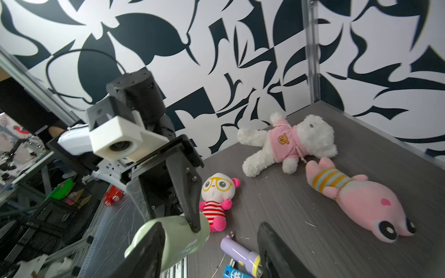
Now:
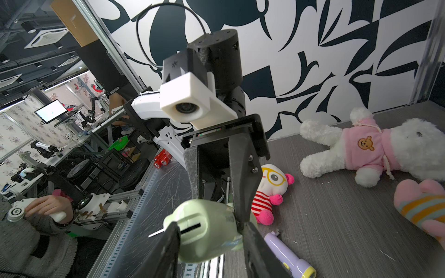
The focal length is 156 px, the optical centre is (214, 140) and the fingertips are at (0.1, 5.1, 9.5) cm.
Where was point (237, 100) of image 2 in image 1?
[165, 126]
